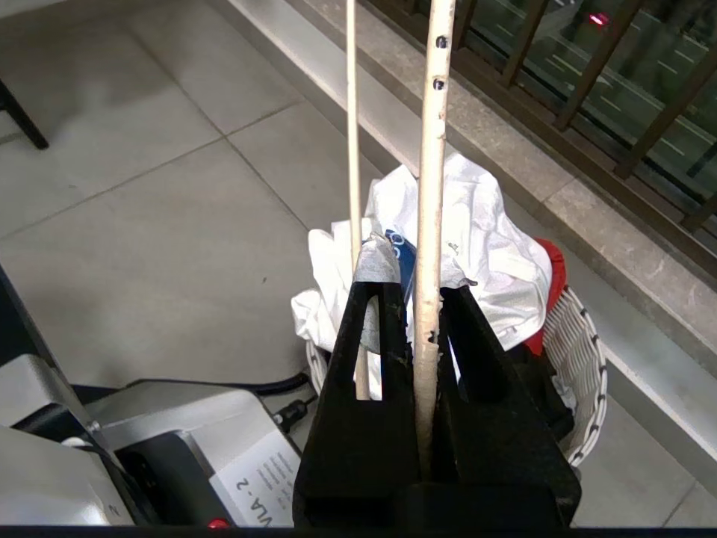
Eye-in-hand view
(1) Depth to the spot at pixel (109, 60), please. Use cm. Say it as you would aloud.
Solution: One hundred twenty-nine centimetres
(2) is the round white woven laundry basket at (582, 359) behind the spot at pixel (460, 82) depth-wise
(Use "none" if it's out of view.)
Solution: Nope
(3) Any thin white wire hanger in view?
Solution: Nope
(4) Check whether the camera can see a red cloth.
Solution: Yep
